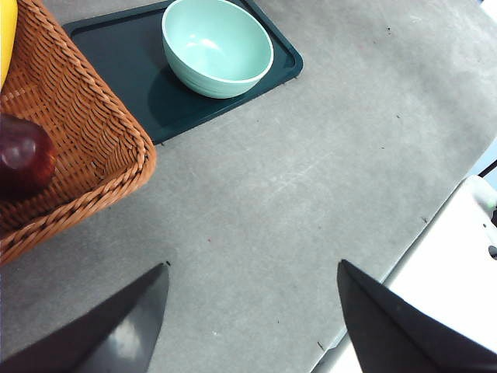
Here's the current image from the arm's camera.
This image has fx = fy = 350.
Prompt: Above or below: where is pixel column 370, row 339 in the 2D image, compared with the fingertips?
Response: Below.

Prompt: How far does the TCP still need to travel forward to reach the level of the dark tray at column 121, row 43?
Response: 32.1cm.

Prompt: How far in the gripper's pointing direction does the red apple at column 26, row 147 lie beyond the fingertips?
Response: 13.4cm.

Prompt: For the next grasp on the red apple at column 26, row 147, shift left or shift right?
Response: Left.

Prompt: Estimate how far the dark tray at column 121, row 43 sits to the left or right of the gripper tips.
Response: Left: 14.9cm.

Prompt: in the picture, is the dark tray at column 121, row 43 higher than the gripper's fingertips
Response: Yes.

